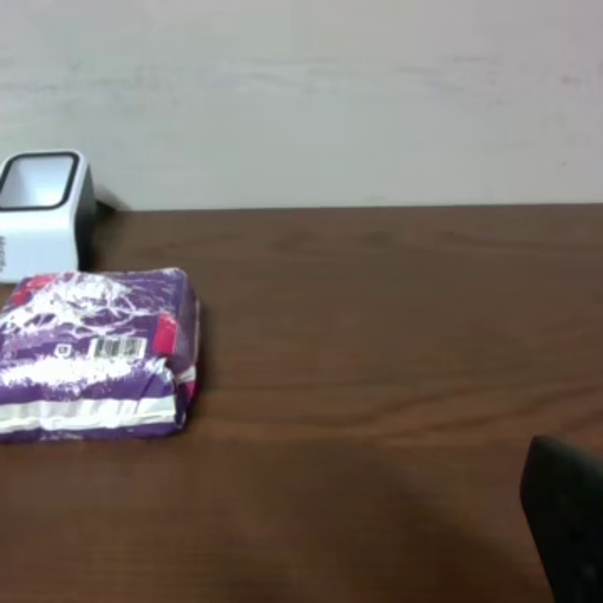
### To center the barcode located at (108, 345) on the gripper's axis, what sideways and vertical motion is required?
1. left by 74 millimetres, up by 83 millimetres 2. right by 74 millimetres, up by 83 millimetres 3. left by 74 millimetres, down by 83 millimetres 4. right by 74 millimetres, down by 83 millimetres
3

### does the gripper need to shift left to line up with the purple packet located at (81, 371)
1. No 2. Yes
2

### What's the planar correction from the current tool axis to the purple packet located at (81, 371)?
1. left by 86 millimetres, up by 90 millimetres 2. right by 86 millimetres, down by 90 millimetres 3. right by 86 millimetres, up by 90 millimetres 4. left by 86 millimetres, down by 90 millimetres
4

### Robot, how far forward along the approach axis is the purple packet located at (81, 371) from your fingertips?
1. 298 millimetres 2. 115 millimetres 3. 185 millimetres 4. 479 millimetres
3

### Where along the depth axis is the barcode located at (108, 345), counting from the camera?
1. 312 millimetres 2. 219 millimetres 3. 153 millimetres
1

